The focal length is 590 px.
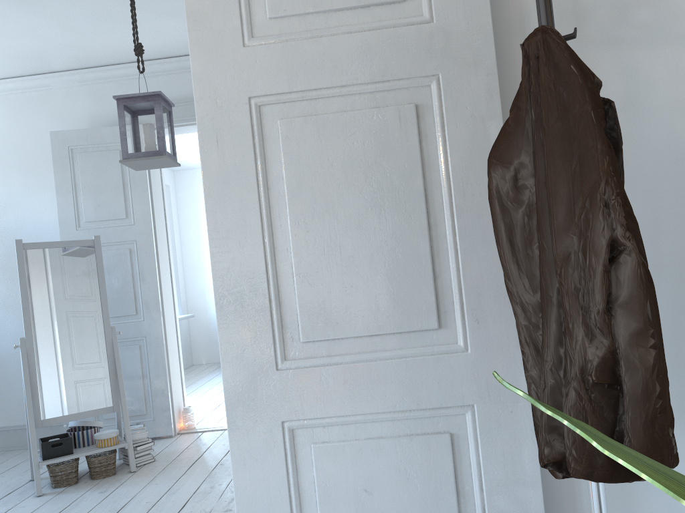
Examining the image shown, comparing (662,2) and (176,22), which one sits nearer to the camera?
(662,2)

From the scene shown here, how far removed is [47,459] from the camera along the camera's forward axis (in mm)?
3458

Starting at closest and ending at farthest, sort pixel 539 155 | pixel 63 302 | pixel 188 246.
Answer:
pixel 539 155, pixel 63 302, pixel 188 246

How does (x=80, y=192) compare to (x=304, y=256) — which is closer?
(x=304, y=256)

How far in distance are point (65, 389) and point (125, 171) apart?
166 cm

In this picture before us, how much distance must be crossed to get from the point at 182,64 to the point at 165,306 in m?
1.83

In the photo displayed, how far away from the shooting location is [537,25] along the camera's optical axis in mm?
1354

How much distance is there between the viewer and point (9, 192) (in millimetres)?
4574

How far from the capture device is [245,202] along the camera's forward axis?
4.29 ft

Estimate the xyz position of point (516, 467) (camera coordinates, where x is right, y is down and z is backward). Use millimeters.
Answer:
(371, 428, -1268)

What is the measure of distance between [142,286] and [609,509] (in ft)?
12.2

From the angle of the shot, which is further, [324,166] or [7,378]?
[7,378]

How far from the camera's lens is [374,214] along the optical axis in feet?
4.23

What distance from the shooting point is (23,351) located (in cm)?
353

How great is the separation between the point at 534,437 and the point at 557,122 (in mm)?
687

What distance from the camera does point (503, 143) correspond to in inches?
38.4

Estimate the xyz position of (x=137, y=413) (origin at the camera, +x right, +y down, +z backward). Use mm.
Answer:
(-1511, 1081, -4372)

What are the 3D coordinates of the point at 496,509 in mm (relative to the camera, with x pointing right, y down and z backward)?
(329, 520, -1270)

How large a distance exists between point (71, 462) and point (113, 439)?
35 centimetres

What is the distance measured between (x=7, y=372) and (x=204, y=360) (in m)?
4.02

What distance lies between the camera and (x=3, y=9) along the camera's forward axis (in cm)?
345

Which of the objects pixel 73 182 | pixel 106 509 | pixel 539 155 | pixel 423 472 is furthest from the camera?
pixel 73 182

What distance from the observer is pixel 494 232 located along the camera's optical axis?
3.24ft
